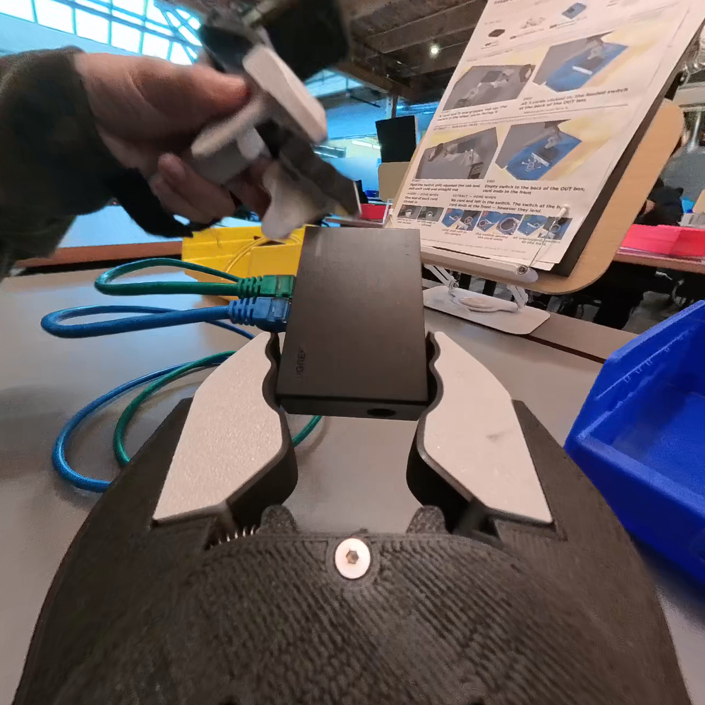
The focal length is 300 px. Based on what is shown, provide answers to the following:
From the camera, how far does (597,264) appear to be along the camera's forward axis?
0.34m

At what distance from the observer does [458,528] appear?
6.8 centimetres

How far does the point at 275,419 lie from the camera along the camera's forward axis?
3.21 inches

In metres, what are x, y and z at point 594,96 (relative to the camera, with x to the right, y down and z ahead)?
(0.302, -0.320, 0.369)

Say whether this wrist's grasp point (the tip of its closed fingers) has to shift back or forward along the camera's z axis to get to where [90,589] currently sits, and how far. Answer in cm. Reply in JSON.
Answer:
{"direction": "back", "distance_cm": 9.5}

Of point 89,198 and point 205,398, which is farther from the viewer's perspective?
point 89,198

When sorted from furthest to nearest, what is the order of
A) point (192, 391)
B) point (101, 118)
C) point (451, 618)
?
1. point (192, 391)
2. point (101, 118)
3. point (451, 618)

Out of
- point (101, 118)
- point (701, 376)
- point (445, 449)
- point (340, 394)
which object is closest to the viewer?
point (445, 449)

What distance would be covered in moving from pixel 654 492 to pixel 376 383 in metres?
0.17

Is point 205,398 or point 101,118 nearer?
point 205,398

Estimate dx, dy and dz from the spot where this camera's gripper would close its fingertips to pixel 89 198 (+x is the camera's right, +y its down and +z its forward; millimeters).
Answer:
(-171, -92, 47)

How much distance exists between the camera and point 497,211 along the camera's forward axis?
0.42 m

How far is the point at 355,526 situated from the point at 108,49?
7.80 meters

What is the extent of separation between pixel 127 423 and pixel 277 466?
237mm

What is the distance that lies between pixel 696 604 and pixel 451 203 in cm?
47.6

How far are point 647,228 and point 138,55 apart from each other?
189.6 cm

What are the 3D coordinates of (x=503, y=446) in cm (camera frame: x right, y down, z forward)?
(3.8, 2.4, 7.5)

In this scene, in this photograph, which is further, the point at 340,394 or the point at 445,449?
the point at 340,394

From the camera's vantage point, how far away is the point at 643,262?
1.18m

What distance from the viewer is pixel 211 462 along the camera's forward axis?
0.230 ft

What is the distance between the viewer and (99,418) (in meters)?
0.24

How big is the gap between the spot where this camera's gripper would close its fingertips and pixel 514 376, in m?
0.28

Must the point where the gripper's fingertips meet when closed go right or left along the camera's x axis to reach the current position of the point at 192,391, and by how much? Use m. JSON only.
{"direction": "left", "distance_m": 0.152}

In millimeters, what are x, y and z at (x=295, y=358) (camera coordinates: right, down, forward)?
(-21, 2, 106)

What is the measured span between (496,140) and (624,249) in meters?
1.40

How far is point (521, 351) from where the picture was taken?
0.40 m

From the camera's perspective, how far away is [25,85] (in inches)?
6.11
